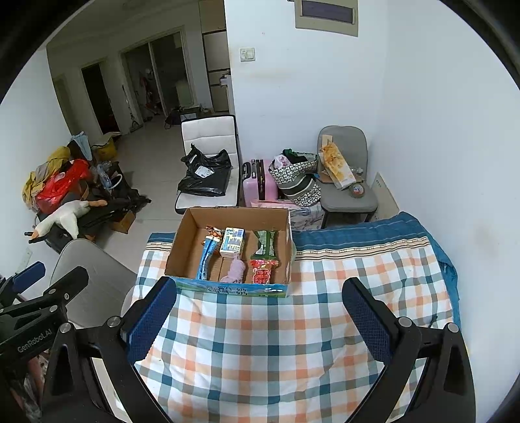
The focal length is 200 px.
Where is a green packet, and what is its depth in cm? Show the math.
Pixel: (266, 237)
Opposite edges: (264, 230), (264, 259)
Apparent size = 259 - 230 = 29 px
Actual size ≈ 8.9 cm
Distance = focal length · actual size / apparent size = 200 · 8.9 / 29 = 61.4 cm
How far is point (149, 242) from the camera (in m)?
0.681
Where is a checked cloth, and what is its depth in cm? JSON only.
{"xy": [231, 359], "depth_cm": 41.1}
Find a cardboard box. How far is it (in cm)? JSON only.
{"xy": [187, 249], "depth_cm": 61.7}
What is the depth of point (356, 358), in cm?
38.2
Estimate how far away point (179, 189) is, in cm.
126.8
